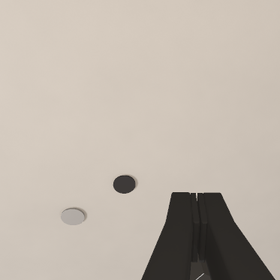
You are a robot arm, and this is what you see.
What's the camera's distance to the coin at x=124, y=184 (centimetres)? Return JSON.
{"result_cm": 23.4}

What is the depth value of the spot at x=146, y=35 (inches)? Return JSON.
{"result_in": 7.0}

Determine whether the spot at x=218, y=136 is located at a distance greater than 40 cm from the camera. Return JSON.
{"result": false}

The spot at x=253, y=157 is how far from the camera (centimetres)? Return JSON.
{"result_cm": 22.8}

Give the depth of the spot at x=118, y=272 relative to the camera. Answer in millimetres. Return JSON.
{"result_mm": 295}

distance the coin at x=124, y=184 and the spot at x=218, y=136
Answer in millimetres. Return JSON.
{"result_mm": 93}

